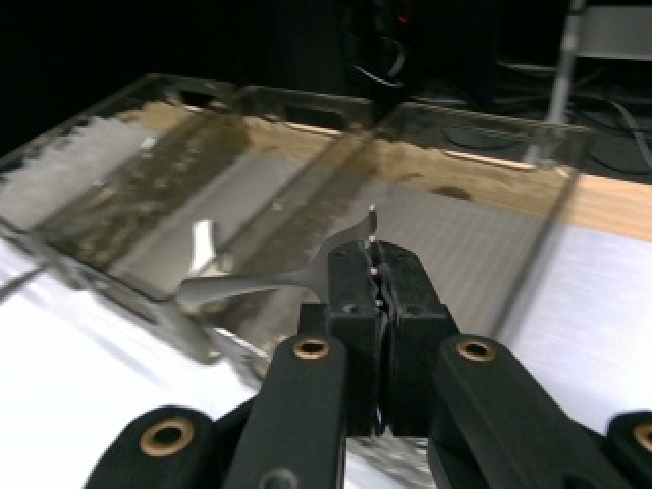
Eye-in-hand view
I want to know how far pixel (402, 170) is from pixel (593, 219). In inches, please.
Approx. 6.6 in.
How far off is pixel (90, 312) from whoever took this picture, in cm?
Approx. 38.2 cm.
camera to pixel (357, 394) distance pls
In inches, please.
Approx. 3.1 in.
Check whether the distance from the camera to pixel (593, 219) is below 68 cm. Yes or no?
Yes.
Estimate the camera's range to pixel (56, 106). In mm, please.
Approx. 834 mm.
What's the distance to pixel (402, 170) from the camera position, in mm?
Approx. 425 mm.
